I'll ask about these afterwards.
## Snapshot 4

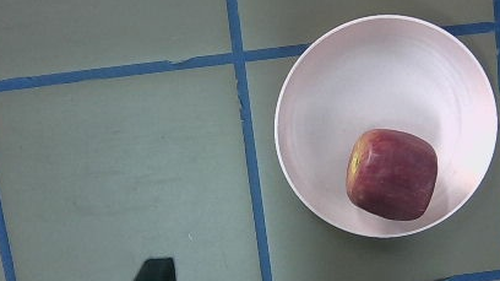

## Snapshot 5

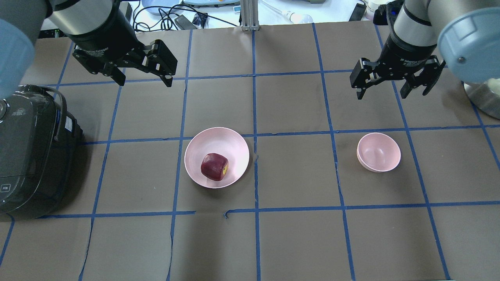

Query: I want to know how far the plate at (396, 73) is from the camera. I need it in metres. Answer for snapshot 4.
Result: Along the camera's viewing axis, the plate at (396, 73) is 0.514 metres out.
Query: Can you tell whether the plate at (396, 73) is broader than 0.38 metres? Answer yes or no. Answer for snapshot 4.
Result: No
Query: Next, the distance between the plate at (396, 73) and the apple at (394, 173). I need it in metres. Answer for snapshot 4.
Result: A string stretched from the plate at (396, 73) to the apple at (394, 173) would measure 0.106 metres.
